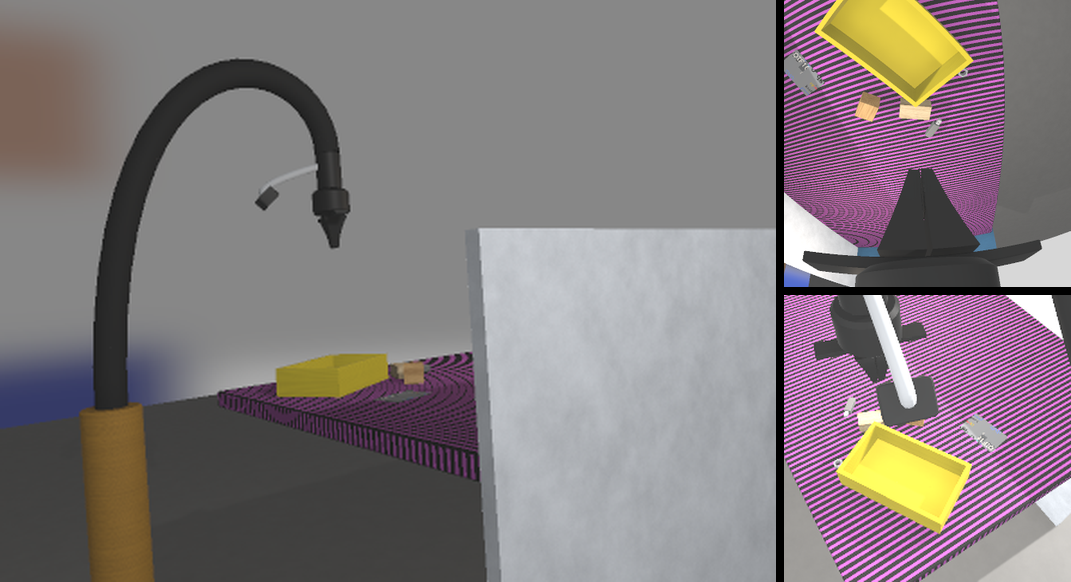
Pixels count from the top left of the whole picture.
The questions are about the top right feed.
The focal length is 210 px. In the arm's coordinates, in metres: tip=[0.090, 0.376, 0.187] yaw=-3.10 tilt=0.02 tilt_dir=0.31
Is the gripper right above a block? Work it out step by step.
Block: pixel (914, 111)
Where the gripper would land: (910, 45)
Gap right in the image ≈ 0.006 m
Gap up in the image ≈ -0.121 m
Image right, in the arm's axes = (cos(yaw), sin(yaw)) = (cos(-3.10), sin(-3.10)) = (-0.999, -0.042)
Image up, in the arm's axes = (-sin(yaw), cos(yaw)) = (0.042, -0.999)
Move = gap right * image right + gap up * image up = 0.006 * (-0.999, -0.042) + (-0.121) * (0.042, -0.999) = (-0.011, 0.121) m
Goal = tip + move = (0.090, 0.376) + (-0.011, 0.121) = (0.079, 0.497) m
Length of the move = sqrt((-0.011)^2 + 0.121^2) = 0.121 m
Lined up (within 0.02 m)? 0.121 >= 0.02, so no
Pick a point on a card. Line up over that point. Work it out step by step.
Card: pixel (801, 73)
Where the gripper would land: (910, 45)
Gap right in the image ≈ -0.202 m
Gap up in the image ≈ -0.037 m
Image right, in the arm's axes = (cos(yaw), sin(yaw)) = (cos(-3.10), sin(-3.10)) = (-0.999, -0.042)
Image up, in the arm's axes = (-sin(yaw), cos(yaw)) = (0.042, -0.999)
Move = gap right * image right + gap up * image up = -0.202 * (-0.999, -0.042) + (-0.037) * (0.042, -0.999) = (0.200, 0.045) m
Goal = tip + move = (0.090, 0.376) + (0.200, 0.045) = (0.290, 0.421) m
Length of the move = sqrt(0.200^2 + 0.045^2) = 0.205 m
Lined up before the move (within 0.02 m)? 0.205 >= 0.02, so no
